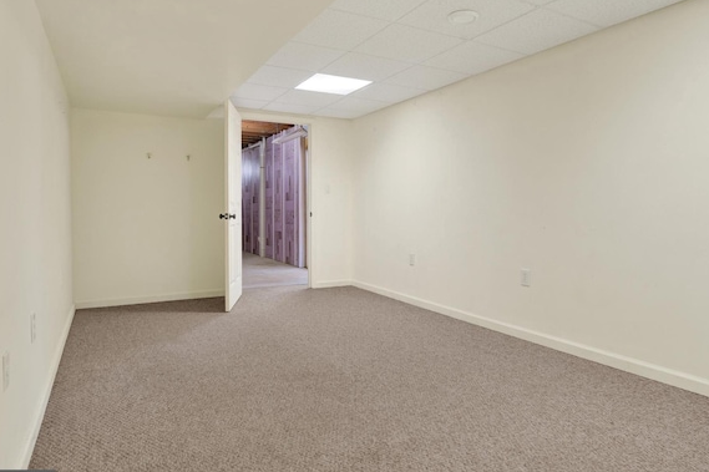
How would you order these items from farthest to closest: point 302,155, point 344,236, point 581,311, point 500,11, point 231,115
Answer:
point 302,155 → point 344,236 → point 231,115 → point 581,311 → point 500,11

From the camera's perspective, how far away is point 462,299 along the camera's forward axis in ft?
13.1

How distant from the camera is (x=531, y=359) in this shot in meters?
2.91

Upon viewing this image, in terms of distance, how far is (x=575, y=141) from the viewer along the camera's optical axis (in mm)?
2961

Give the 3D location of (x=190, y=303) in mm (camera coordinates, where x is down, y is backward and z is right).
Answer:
(720, -4870, -1760)

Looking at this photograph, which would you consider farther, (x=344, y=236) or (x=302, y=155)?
(x=302, y=155)

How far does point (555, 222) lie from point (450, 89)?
165 centimetres

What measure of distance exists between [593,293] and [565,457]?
143cm

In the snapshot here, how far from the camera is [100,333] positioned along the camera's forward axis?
12.0 feet

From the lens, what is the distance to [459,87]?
12.9 ft

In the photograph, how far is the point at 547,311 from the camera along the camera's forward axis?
3189mm

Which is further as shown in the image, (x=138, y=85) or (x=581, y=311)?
(x=138, y=85)

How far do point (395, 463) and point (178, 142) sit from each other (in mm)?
4366

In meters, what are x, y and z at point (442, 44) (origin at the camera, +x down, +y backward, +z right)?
(-1.30, -3.01, 0.60)

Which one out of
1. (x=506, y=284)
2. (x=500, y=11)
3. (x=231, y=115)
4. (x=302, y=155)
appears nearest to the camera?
(x=500, y=11)

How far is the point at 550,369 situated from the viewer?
2.72 metres

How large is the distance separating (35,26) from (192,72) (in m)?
1.22

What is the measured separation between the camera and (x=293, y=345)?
3.25m

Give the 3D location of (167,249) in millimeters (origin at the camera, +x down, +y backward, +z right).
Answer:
(151, -5046, -2072)

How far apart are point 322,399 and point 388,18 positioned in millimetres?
2167

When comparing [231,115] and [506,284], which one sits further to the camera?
[231,115]

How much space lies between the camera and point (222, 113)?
5090 mm

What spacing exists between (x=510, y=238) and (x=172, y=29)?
2.72 metres
